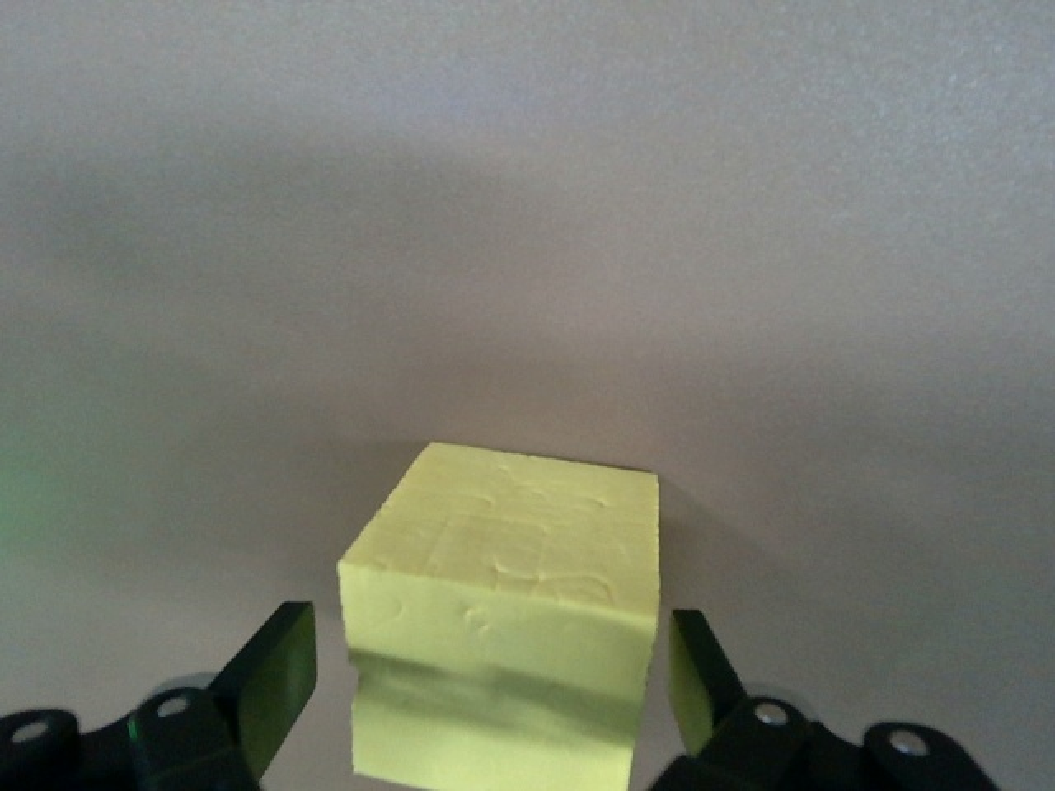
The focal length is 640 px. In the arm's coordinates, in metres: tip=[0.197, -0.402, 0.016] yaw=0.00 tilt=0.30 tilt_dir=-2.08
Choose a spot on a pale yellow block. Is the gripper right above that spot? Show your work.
Pale yellow block: at (501, 618)
Going straight down, the gripper lands at: (492, 644)
Gap right in the picture ~ 0.010 m
Gap up in the picture ~ 0.033 m
Picture right, in the arm's axes = (cos(yaw), sin(yaw)) = (cos(0.00), sin(0.00)) = (1.000, 0.000)
Picture up, in the arm's axes = (-sin(yaw), cos(yaw)) = (0.000, 1.000)
Move = gap right * picture right + gap up * picture up = 0.010 * (1.000, 0.000) + 0.033 * (0.000, 1.000) = (0.010, 0.033) m
Target = tip + move = (0.197, -0.402) + (0.010, 0.033) = (0.207, -0.369) m
Length of the move = sqrt(0.010**2 + 0.033**2) = 0.034 m
Lined up (within 0.02 m)? 0.034 >= 0.02, so no
